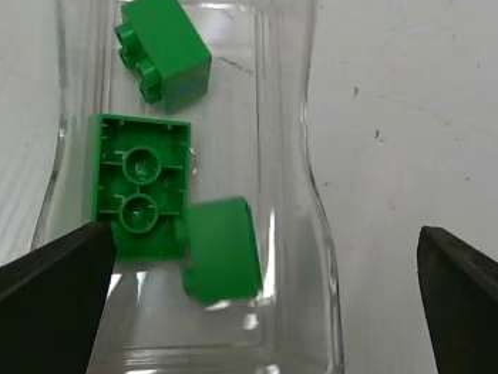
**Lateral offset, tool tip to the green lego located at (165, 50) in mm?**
The side offset from the fingertips to the green lego located at (165, 50) works out to 37 mm left.

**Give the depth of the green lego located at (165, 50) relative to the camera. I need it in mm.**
From where the picture was taken, the green lego located at (165, 50) is about 201 mm away.

